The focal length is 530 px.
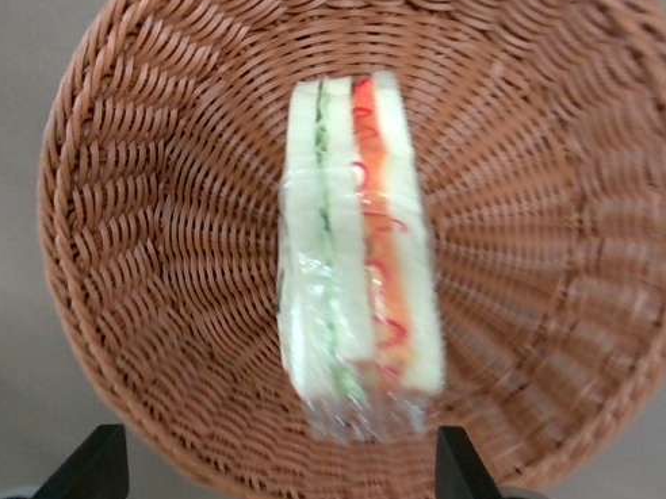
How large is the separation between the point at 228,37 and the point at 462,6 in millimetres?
108

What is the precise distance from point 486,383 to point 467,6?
0.188 metres

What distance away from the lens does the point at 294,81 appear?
256 millimetres

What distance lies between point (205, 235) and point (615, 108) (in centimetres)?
20.0

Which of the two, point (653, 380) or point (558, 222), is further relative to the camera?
point (558, 222)

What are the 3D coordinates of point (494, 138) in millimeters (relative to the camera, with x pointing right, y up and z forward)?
(78, 53, 256)

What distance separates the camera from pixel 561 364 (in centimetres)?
26.5

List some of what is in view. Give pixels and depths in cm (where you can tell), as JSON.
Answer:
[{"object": "round reddish-brown wicker basket", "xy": [159, 204], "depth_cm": 27.9}, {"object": "clear-wrapped triangular sandwich", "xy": [355, 294]}]

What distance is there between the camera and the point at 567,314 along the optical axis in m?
0.268

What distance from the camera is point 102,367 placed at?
250 mm

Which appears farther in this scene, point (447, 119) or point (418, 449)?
point (418, 449)

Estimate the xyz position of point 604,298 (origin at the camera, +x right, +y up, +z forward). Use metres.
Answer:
(0.131, -0.024, 0.255)

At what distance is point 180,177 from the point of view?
270 millimetres

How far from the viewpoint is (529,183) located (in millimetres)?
259

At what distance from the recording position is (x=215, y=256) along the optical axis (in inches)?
10.84

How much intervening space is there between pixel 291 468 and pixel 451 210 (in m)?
0.160

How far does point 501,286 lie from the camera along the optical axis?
272 mm

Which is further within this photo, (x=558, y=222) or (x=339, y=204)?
(x=558, y=222)
